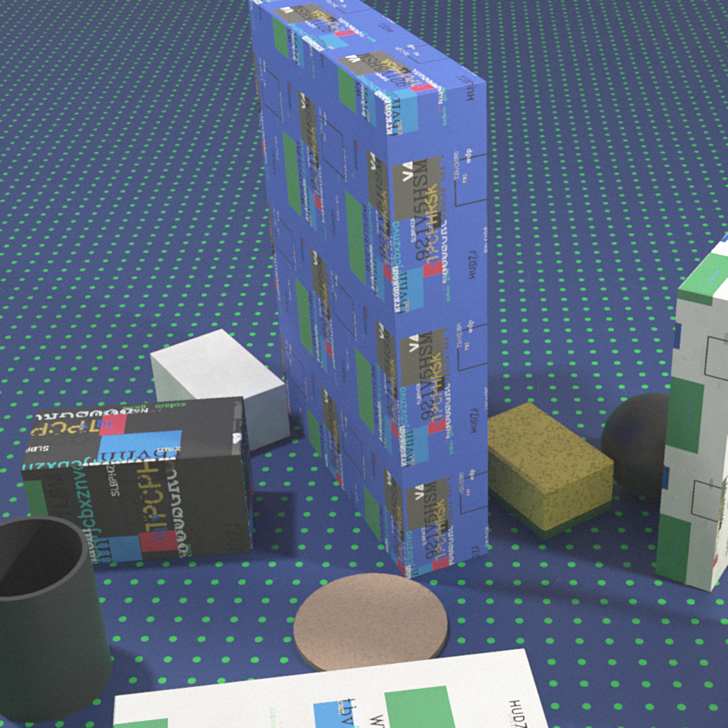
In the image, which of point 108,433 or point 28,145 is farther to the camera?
point 28,145

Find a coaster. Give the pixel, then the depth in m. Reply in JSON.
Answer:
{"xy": [369, 623], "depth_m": 0.775}

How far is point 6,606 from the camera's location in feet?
2.246

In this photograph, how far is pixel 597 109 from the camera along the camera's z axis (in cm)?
144.6

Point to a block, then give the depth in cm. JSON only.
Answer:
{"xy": [222, 377], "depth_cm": 93.6}

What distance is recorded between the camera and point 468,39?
5.464ft

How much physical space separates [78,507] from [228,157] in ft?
2.107

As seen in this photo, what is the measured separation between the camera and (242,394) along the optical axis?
0.916m

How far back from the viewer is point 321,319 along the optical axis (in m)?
0.842

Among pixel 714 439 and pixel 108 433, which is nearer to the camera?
pixel 714 439

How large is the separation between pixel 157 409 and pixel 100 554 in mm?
96

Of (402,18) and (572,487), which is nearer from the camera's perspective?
(572,487)

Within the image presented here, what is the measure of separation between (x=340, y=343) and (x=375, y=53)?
0.185 meters

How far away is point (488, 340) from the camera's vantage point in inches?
41.19

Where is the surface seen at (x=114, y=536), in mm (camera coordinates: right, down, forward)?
(-152, 105, 828)

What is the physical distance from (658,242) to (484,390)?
18.26 inches

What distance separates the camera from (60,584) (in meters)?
0.692

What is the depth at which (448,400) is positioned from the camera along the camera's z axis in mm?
759

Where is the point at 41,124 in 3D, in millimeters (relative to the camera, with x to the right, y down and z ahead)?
(-354, -263, 1490)
